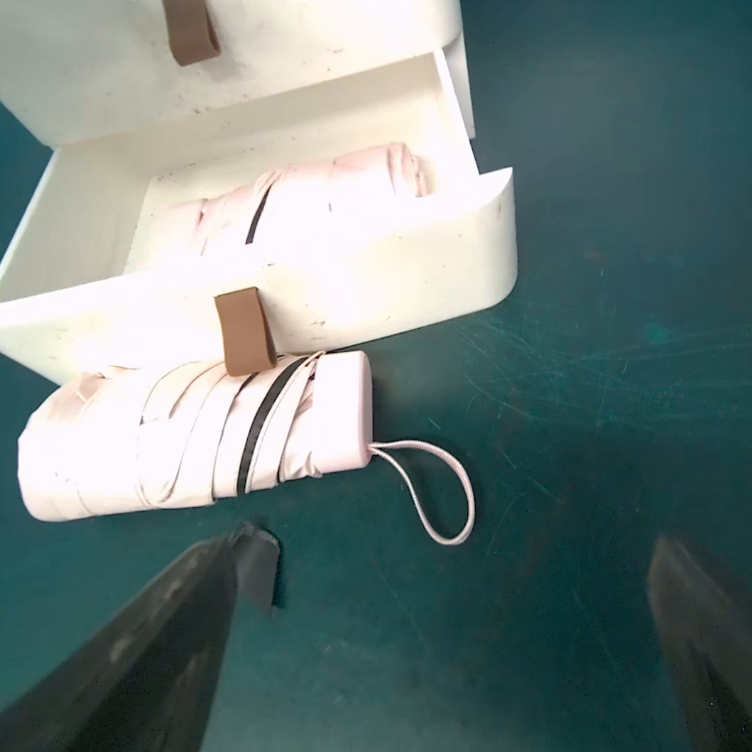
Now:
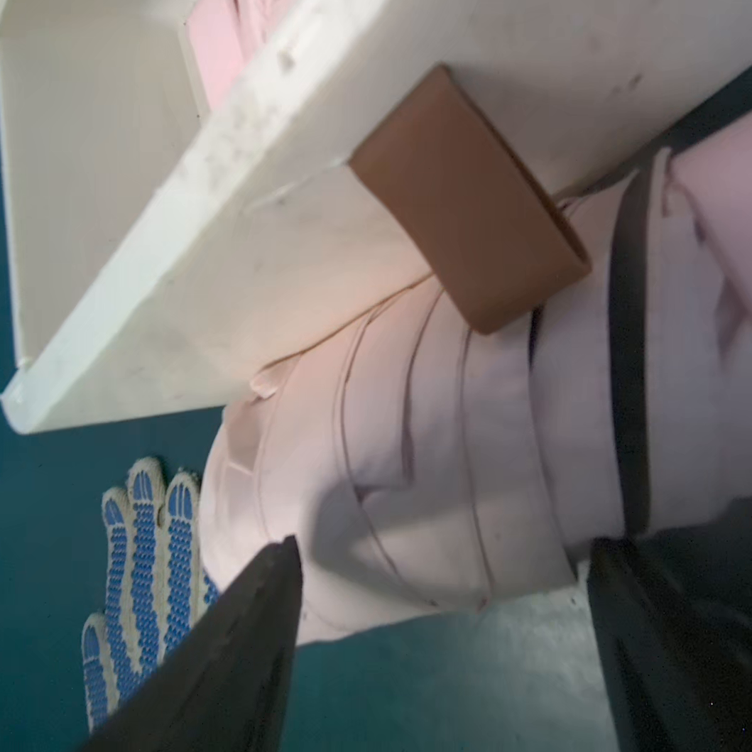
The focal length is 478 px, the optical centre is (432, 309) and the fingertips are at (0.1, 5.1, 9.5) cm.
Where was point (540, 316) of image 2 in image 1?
[251, 378]
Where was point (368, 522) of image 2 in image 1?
[138, 436]
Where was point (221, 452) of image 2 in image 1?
[70, 389]
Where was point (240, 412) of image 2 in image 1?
[90, 378]
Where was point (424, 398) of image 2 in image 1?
[191, 393]
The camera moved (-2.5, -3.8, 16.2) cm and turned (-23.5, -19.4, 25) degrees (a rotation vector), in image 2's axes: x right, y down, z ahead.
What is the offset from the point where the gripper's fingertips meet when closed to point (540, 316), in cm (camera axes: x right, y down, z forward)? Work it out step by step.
Match in image 1: (251, 378)
Lens distortion: small
Corrected for the turn = (251, 378) rotated by (23.5, 19.4, -25) degrees = (419, 217)
Shift in x = 419 − 540 = -121 px
Pixels from centre = 419 − 432 = -13 px
Depth = (focal length × move right − pixels from centre × move ahead) ÷ shift = (478 × (-2.5) − (-13) × 16.2) ÷ (-121) = (-1195 − (-210.6)) ÷ (-121) = -984.4 ÷ (-121) = 8.1 cm
Right of the camera = (x − centre x) × depth ÷ focal length = (540 − 432) × 8.1 ÷ 478 = 1.8 cm
Down from the camera = (y − centre y) × depth ÷ focal length = (316 − 309) × 8.1 ÷ 478 = 0.1 cm
Offset = (right, down, depth) − fingertips = (1.8, 0.1, 8.1) − (0.1, 5.1, 9.5) = (1.7, -5.0, -1.4) cm
Between the fingers? no
